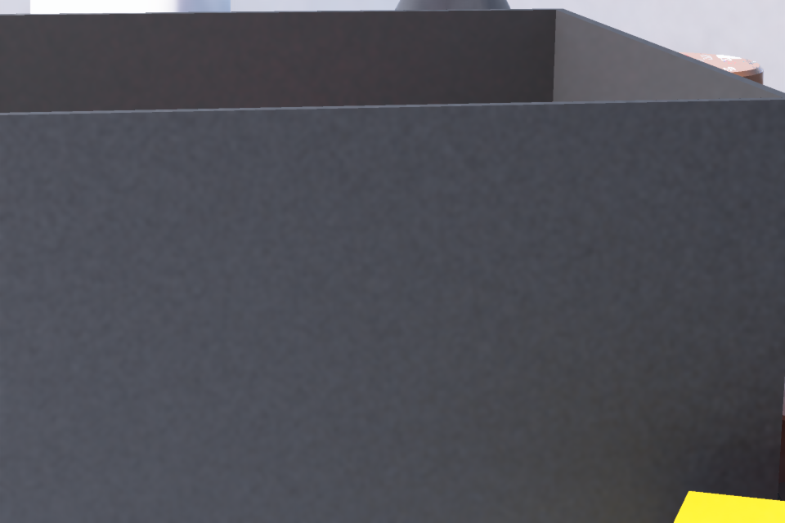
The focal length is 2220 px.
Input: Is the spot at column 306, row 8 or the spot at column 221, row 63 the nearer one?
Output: spot at column 221, row 63
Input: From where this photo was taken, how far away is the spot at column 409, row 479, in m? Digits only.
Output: 0.733
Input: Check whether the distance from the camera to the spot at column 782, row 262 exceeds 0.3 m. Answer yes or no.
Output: yes
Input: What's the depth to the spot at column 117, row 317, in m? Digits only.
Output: 0.697
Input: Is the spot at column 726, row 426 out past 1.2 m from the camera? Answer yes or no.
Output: no
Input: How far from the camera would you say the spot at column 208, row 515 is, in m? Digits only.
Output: 0.719
